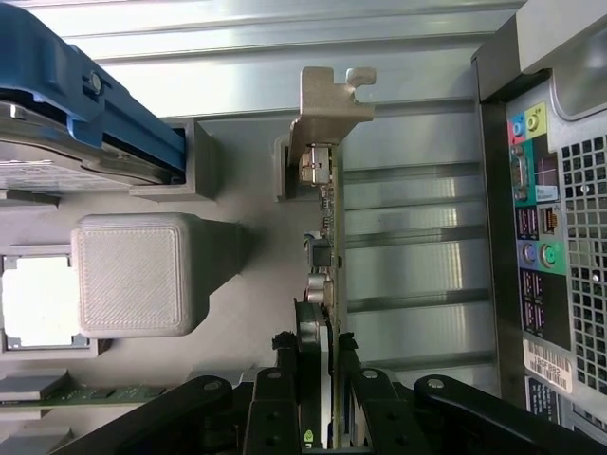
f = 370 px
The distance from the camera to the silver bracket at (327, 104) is 4.2 inches.
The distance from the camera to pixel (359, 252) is 9.1 inches.
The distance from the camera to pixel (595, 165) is 6.2 inches.
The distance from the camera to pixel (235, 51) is 9.0 inches.
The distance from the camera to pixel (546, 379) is 7.8 inches.
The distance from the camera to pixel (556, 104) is 6.9 inches.
